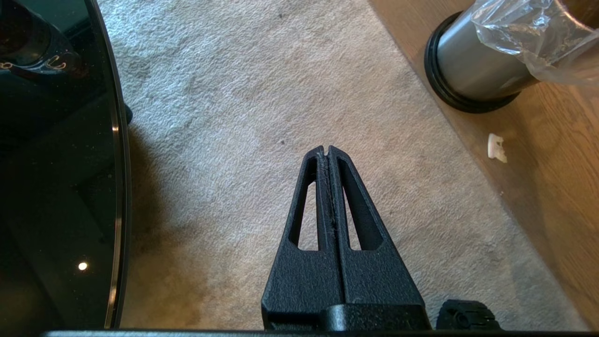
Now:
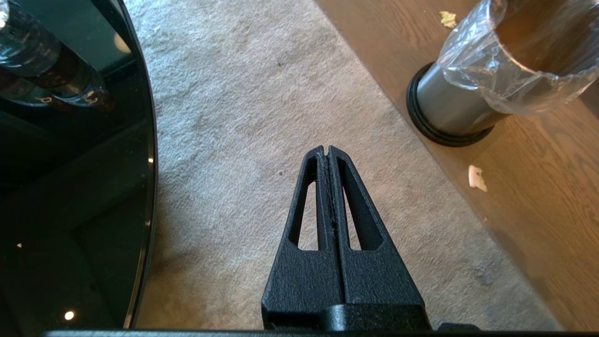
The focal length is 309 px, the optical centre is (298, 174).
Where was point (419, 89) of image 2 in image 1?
[440, 45]
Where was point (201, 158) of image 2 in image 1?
[196, 126]
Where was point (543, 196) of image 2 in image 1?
[568, 168]
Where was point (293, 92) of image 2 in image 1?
[296, 49]
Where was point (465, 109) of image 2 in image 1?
[493, 72]
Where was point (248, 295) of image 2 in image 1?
[250, 269]
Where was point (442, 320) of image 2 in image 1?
[448, 295]
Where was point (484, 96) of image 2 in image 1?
[526, 62]
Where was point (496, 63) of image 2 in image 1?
[546, 20]
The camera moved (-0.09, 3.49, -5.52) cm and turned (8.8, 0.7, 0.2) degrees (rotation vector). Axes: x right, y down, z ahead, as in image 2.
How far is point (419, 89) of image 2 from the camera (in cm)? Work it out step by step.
In image 1: (440, 45)
Lens distortion: small
With the camera's turn undone = (440, 45) rotated by (-8.8, -0.7, -0.2) degrees = (428, 98)
Shift in x = 428 - 419 = 9 px, too small to triangulate
Estimated depth: about 74.3 cm
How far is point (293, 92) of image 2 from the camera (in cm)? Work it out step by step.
In image 1: (296, 49)
Lens distortion: small
With the camera's turn undone = (296, 49) rotated by (-8.8, -0.7, -0.2) degrees = (292, 101)
Shift in y = 101 - 92 = 9 px, too small to triangulate
Estimated depth: about 75.8 cm
